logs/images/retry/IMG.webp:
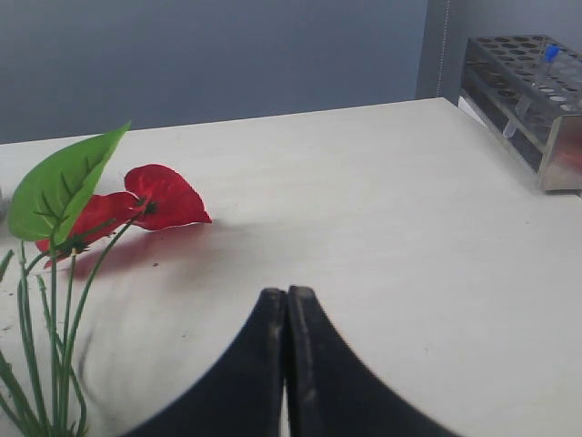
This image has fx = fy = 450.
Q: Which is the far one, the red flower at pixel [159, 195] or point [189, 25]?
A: point [189, 25]
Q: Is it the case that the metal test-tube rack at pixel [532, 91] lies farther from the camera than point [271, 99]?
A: nope
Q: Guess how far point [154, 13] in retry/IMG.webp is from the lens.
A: around 872 millimetres
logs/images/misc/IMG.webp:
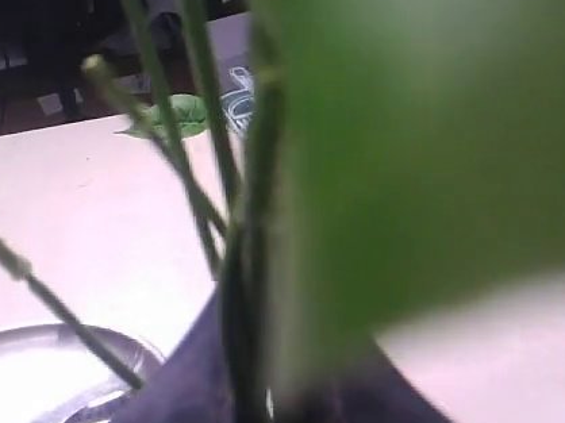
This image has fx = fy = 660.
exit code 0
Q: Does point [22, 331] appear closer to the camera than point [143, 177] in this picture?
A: yep
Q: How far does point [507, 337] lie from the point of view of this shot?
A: around 343 millimetres
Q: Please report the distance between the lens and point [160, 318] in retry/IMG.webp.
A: around 365 millimetres
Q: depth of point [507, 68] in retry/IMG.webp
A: around 554 millimetres
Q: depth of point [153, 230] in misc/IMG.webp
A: around 509 millimetres
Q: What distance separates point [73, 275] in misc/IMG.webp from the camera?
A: around 471 millimetres
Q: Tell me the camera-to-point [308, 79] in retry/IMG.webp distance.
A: around 1008 millimetres
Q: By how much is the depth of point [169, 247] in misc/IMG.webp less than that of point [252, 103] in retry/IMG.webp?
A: 528 millimetres
